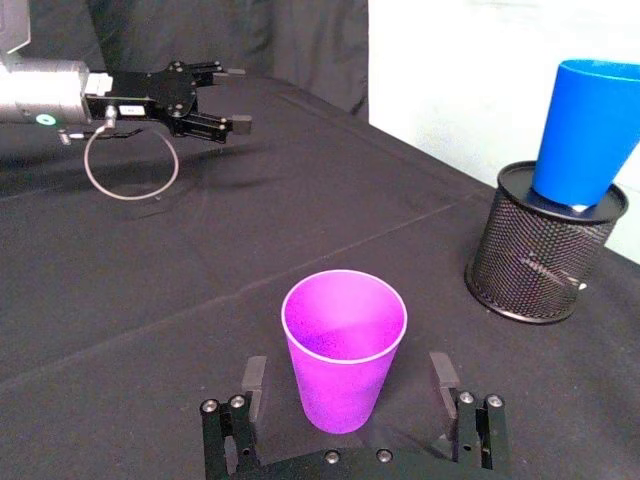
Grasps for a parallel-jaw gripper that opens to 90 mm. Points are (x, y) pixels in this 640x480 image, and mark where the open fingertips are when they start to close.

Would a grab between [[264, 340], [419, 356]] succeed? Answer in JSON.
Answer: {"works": true}

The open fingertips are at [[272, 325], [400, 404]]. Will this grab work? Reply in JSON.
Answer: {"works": true}

